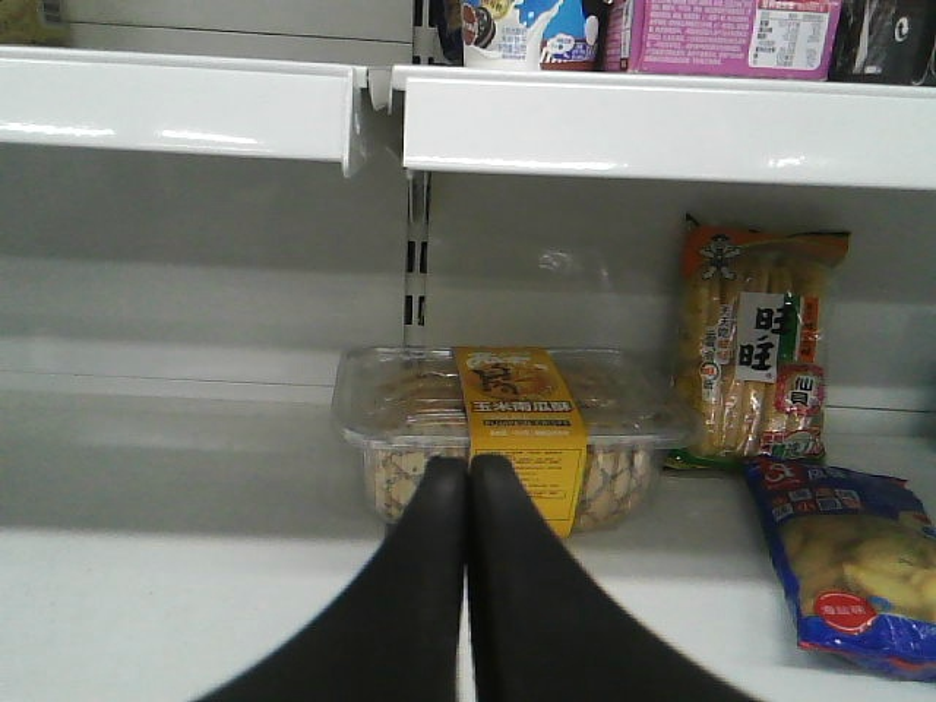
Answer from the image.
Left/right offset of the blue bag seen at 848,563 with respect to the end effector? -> The off-center distance of the blue bag seen at 848,563 from the gripper centerline is 9.0 inches to the right.
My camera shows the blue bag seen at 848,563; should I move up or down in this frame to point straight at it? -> Pointing the TCP at the blue bag seen at 848,563 means moving it in the image down.
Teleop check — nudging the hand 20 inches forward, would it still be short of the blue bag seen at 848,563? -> No
